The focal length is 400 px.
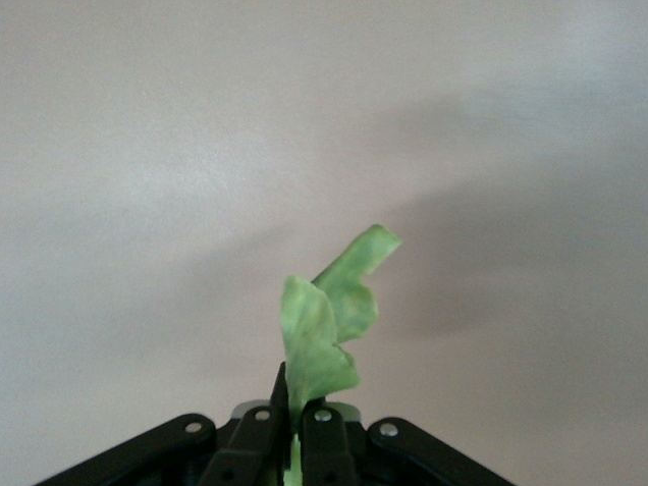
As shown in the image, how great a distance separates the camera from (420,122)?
27.0 cm

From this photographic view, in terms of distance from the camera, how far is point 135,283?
0.310m

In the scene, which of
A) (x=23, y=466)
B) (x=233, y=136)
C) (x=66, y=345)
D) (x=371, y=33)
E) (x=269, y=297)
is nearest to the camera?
(x=371, y=33)

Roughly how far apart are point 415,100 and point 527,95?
0.074 m

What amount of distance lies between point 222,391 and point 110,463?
246mm

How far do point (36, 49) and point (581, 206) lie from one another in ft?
1.298

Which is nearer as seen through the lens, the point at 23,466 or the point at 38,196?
the point at 38,196

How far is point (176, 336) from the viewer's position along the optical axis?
318 mm

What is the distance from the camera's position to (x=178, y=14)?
26.4 centimetres

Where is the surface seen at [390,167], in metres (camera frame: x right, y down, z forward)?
(0.047, -0.053, 0.278)

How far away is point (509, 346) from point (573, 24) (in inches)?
8.94

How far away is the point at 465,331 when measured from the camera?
30.3 centimetres

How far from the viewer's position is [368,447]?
0.108 meters

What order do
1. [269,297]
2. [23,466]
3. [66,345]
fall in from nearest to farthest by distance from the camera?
[269,297] < [66,345] < [23,466]

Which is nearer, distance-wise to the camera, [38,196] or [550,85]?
[550,85]

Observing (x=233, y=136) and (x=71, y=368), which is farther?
(x=71, y=368)

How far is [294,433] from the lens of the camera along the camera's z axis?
0.128 metres

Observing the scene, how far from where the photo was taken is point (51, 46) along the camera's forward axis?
0.273m

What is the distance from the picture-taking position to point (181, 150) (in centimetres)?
28.4

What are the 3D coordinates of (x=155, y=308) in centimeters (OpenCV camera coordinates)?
(-13.4, 5.2, 31.4)

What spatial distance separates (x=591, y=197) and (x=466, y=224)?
0.088 m

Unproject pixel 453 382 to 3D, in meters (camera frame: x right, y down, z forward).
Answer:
(0.104, 0.112, 0.313)

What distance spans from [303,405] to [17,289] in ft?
1.005
